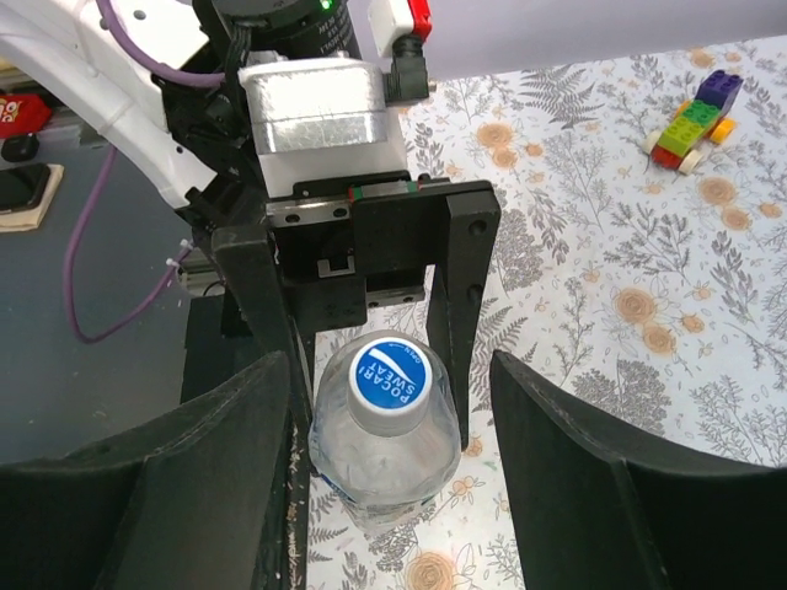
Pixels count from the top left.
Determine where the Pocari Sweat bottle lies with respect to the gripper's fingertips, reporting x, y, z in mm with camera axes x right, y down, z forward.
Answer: (-2, 32, 32)
